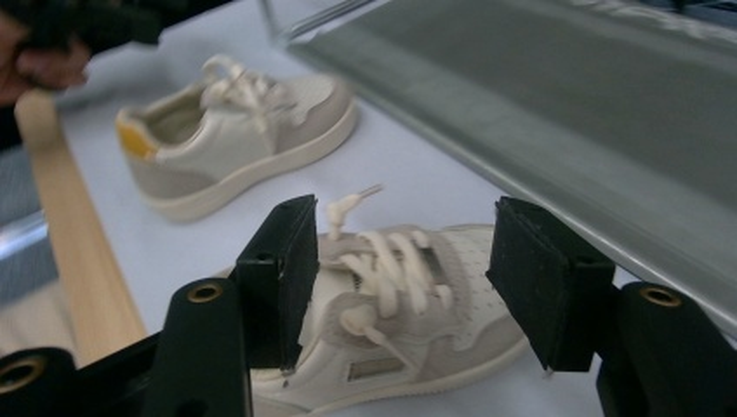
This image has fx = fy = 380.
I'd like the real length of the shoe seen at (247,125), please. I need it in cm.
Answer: roughly 14.5 centimeters
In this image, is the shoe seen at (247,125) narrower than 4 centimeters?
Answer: no
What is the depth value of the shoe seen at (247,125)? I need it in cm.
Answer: roughly 22.8 centimeters
